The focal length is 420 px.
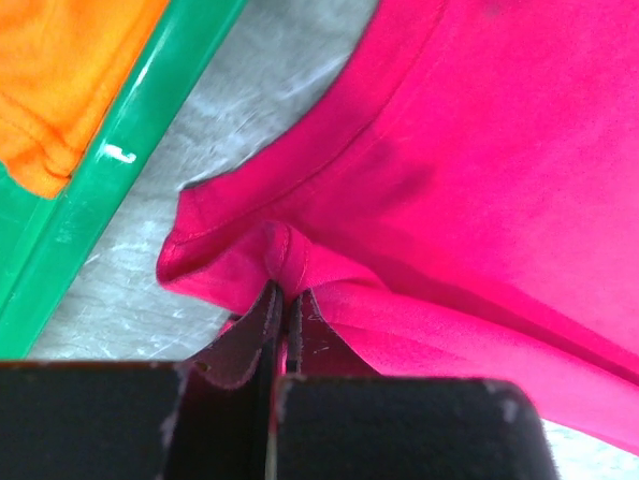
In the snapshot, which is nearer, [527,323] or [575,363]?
[527,323]

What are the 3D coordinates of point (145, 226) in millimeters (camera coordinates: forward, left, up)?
(174, 73, 6)

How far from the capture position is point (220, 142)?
0.517 feet

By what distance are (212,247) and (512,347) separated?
18.5 centimetres

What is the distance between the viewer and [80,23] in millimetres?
120

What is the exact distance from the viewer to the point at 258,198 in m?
0.174

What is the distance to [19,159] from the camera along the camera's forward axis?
0.422 feet

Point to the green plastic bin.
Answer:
[128,163]

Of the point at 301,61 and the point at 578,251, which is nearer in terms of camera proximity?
the point at 301,61

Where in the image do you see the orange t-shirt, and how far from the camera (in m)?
(53,56), 0.124 m

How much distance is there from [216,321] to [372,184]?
0.348ft

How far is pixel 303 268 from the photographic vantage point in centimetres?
13.8

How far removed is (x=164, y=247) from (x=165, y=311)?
0.042 m

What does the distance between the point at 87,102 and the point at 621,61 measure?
19.3 cm

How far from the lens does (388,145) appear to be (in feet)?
0.553

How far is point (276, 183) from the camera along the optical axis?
0.171 m

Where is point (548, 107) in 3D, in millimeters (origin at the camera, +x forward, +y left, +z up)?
(171, -92, 53)

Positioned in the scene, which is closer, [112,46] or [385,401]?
[385,401]

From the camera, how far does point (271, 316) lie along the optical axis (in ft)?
0.353
